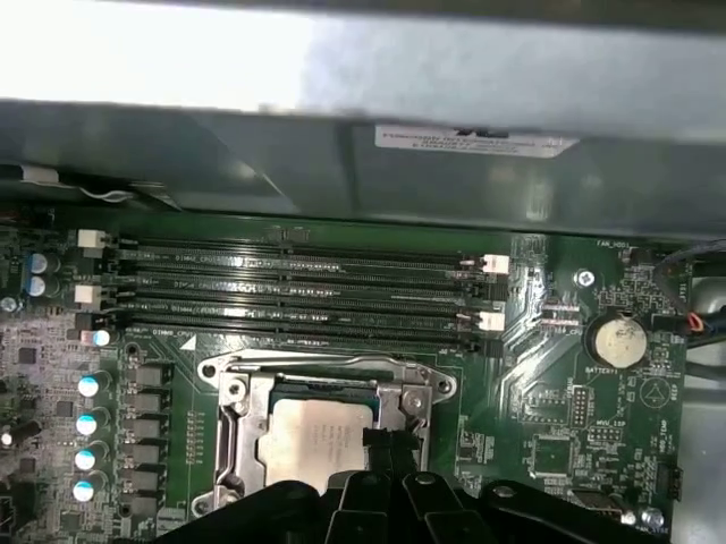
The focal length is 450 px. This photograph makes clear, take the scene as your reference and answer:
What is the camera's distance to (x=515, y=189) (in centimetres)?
10.5

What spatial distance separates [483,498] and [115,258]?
15.3 cm

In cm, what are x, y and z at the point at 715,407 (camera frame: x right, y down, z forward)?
(15.6, 5.8, 19.6)

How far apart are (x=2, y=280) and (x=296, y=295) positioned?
12.2 cm

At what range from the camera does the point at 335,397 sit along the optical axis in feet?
0.58

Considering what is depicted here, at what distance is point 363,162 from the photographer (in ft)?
0.29

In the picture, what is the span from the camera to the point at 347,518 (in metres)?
0.09

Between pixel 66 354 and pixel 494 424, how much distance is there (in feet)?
0.58

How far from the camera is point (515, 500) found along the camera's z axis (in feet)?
0.35

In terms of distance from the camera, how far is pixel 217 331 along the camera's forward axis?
18.2 cm

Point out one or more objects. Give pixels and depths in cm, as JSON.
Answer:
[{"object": "cpu", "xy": [309, 440], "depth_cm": 17.6}, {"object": "green motherboard", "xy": [556, 409], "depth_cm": 18.2}, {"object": "round silver coin battery", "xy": [621, 338], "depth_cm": 17.5}]

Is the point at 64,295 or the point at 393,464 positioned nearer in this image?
the point at 393,464

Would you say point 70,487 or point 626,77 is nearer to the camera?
point 626,77

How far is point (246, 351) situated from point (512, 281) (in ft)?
0.36

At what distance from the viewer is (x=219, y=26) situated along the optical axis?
0.03 metres

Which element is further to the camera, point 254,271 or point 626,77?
point 254,271

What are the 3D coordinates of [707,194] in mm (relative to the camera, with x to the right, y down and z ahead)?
(76, -18, 97)

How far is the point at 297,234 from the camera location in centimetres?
18.0
